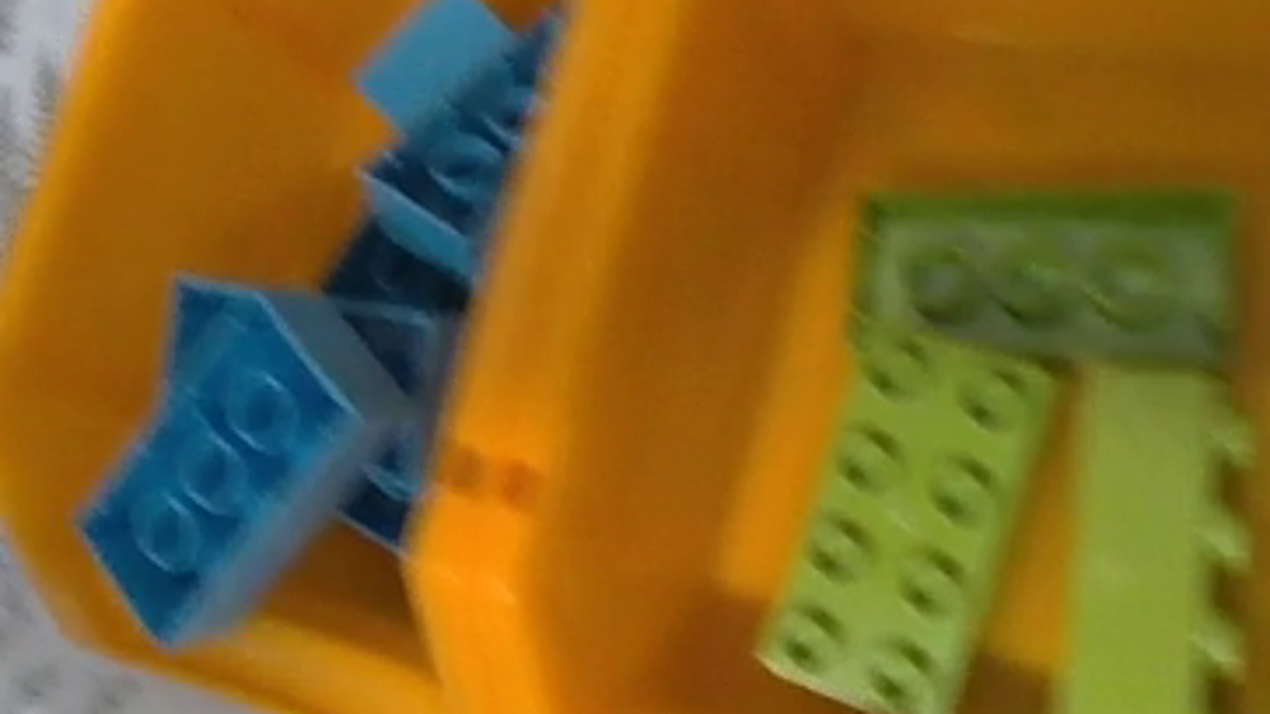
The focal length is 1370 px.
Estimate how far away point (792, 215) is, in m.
0.266
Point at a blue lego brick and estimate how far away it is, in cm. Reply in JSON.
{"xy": [281, 407], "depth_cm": 23.8}
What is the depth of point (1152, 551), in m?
0.204
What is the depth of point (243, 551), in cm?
24.1
